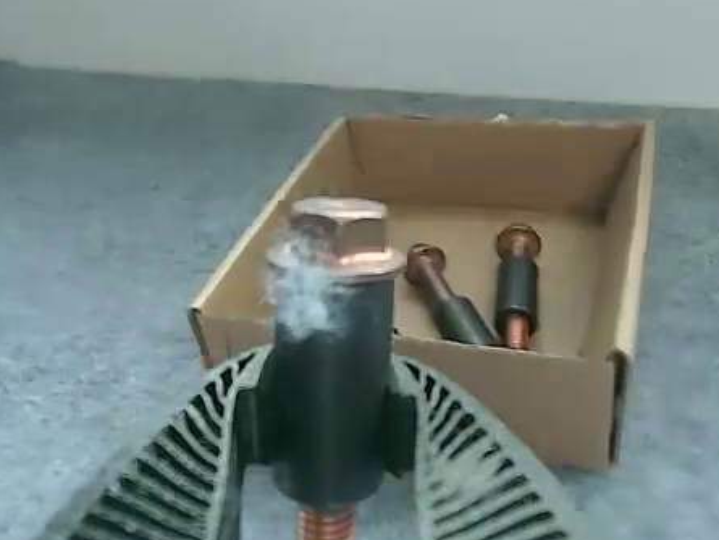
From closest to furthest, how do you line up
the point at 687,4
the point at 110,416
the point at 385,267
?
the point at 385,267, the point at 110,416, the point at 687,4

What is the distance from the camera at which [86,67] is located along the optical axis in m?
0.641

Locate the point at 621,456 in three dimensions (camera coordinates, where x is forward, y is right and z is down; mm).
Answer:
(245, 87, 62)

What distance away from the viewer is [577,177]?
1.105 ft

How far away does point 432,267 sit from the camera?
1.041 feet

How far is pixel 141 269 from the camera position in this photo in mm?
382

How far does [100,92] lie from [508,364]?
0.484m

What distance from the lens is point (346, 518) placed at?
0.118 meters

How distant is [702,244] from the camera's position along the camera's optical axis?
0.323 metres

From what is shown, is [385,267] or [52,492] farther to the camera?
[52,492]

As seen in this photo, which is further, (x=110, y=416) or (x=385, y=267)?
(x=110, y=416)

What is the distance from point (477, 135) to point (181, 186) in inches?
7.75

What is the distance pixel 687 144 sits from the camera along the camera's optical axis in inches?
15.44

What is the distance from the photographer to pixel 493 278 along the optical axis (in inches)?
12.79

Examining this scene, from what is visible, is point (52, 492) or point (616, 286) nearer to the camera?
point (616, 286)

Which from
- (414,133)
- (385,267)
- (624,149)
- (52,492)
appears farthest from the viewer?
(414,133)

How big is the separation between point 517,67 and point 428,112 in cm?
6.3

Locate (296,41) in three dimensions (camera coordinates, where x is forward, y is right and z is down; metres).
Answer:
(0.523, -0.046, -0.166)

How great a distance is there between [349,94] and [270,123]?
0.062m

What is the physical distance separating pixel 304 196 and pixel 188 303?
0.078 m

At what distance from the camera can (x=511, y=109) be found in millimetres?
458

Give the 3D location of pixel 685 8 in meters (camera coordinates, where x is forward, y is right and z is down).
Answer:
(0.392, 0.180, -0.144)

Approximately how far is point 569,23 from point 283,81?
223mm
